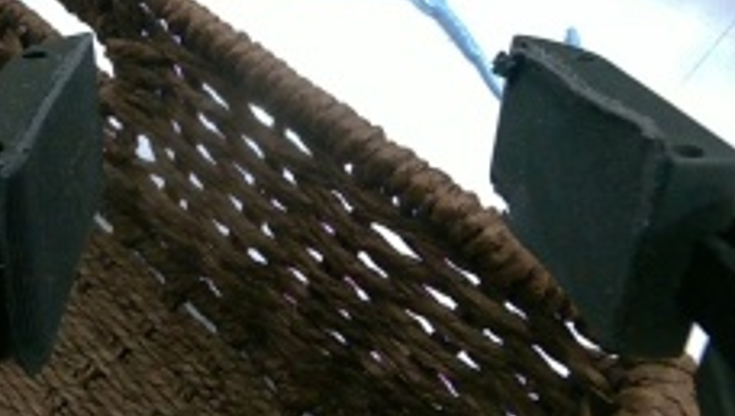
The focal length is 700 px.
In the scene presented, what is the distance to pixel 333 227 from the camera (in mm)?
159

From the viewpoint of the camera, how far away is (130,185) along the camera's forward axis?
8.20 inches

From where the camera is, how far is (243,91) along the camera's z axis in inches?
6.14

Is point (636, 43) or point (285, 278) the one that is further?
point (636, 43)

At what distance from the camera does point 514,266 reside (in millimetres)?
130

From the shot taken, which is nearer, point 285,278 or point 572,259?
point 572,259

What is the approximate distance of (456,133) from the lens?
0.31 metres

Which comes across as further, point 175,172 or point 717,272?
point 175,172

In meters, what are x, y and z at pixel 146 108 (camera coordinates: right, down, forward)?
(-0.062, -0.028, 0.187)

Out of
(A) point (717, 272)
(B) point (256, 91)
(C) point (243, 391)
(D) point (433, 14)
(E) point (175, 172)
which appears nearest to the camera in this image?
(A) point (717, 272)

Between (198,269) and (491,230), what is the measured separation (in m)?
0.12

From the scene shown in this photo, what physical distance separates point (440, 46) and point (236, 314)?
175 mm

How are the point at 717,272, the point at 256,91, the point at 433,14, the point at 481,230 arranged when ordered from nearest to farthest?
the point at 717,272, the point at 481,230, the point at 256,91, the point at 433,14

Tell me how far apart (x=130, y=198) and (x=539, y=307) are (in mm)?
137

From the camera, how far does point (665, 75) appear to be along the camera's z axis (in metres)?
0.35

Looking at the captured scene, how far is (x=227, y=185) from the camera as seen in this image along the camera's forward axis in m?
0.18

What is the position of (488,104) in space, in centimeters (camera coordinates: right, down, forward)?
(5.2, -4.6, 31.8)

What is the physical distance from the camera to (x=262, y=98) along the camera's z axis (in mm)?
151

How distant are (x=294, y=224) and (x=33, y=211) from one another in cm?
9.5

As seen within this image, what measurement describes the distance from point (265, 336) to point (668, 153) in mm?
154

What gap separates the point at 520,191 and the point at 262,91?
6.3 centimetres

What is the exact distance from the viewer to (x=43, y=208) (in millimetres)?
78

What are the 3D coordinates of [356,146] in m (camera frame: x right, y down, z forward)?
(-0.003, -0.012, 0.139)
